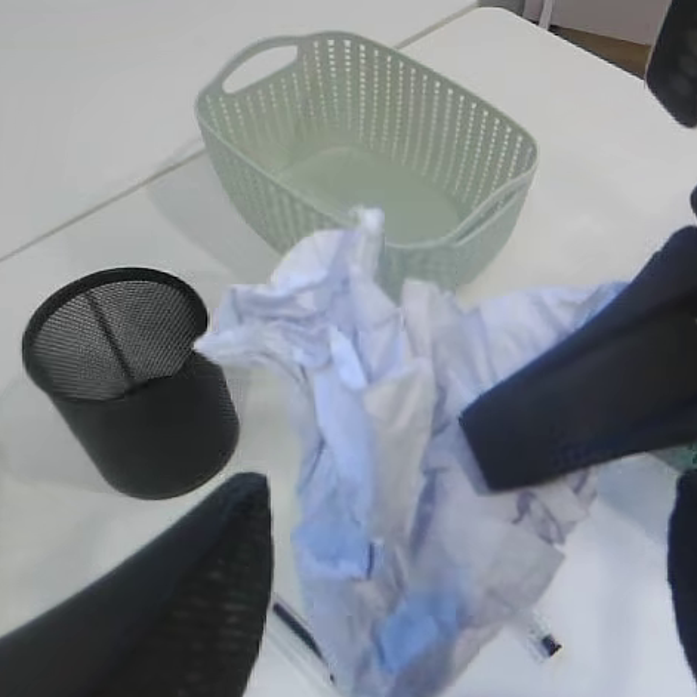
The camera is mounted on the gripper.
The forward offset of the pen holder at column 123, row 378 from the gripper's fingertips along the gripper's axis is 0.283 m.
In this image, the pen holder at column 123, row 378 sits on the gripper's left.
